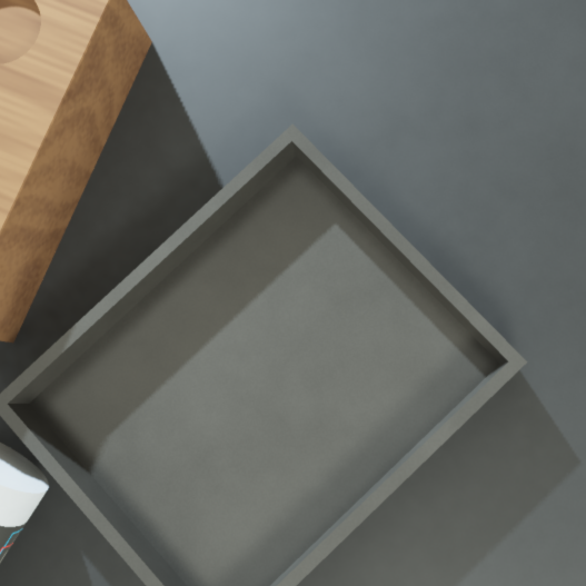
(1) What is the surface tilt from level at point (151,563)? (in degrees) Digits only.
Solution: 89
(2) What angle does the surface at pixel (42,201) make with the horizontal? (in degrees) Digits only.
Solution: 90
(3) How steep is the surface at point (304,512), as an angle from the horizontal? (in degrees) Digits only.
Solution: 0
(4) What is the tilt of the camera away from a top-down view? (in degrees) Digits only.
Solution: 10
